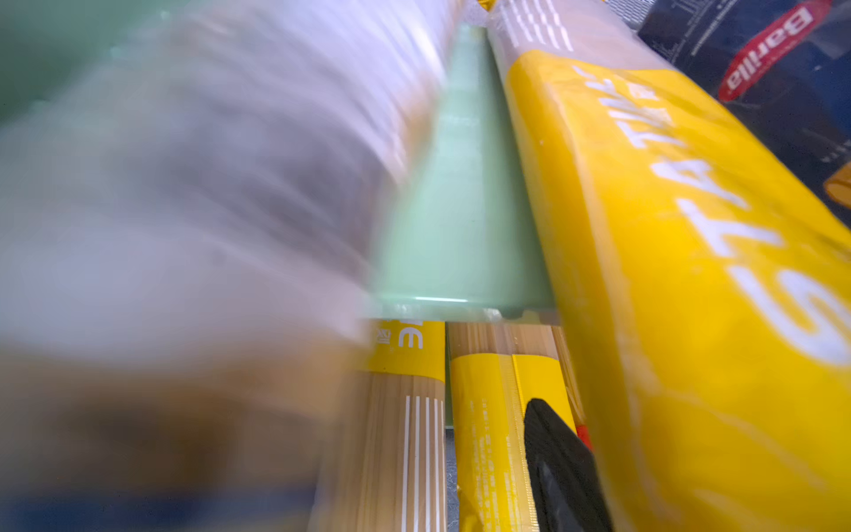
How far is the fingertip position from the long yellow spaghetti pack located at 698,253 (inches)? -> 3.2 in.
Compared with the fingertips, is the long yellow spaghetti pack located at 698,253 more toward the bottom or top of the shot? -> Top.
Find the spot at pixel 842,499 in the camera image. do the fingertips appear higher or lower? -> Higher.
